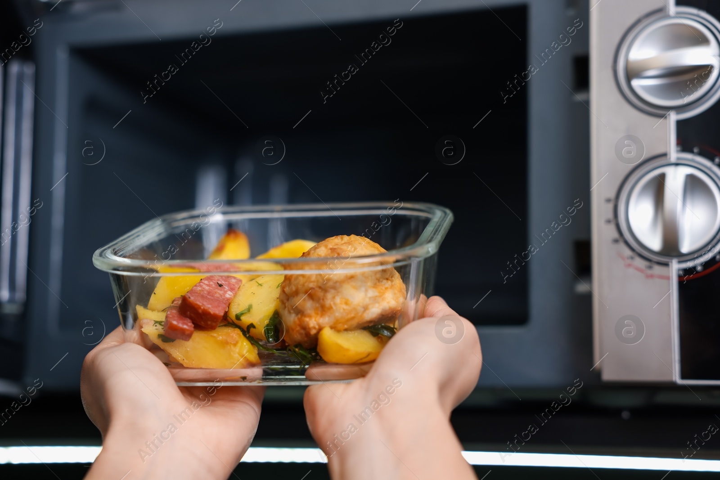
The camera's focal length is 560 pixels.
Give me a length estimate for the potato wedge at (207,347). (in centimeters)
around 5.8 cm

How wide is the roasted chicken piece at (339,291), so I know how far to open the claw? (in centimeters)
around 5.7 cm

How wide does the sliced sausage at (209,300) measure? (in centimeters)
around 2.0 cm

